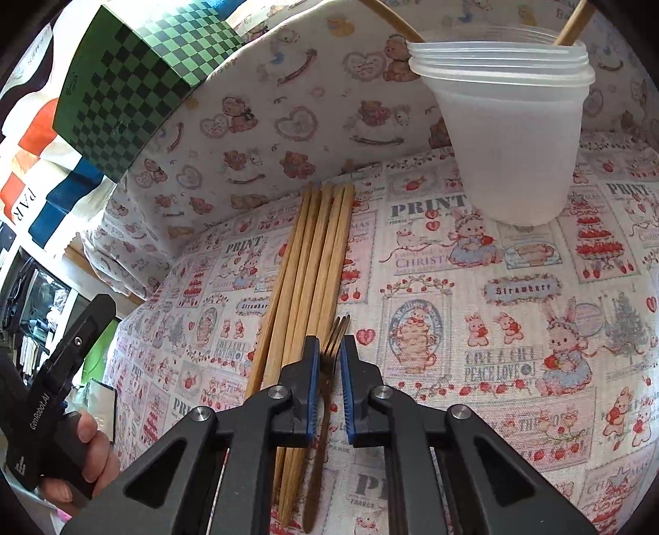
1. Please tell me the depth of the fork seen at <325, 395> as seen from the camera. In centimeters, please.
12.4 cm.
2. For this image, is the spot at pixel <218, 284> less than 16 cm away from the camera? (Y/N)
N.
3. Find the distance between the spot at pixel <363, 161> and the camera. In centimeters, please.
20.2 cm.
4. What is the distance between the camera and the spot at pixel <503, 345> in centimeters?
9.3 cm.
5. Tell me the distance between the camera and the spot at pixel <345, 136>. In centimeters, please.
18.1 cm.
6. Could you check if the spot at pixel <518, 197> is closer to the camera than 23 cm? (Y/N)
Y.
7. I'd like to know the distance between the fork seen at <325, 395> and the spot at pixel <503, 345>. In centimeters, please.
9.3 cm.
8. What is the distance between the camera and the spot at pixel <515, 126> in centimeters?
6.6 cm.
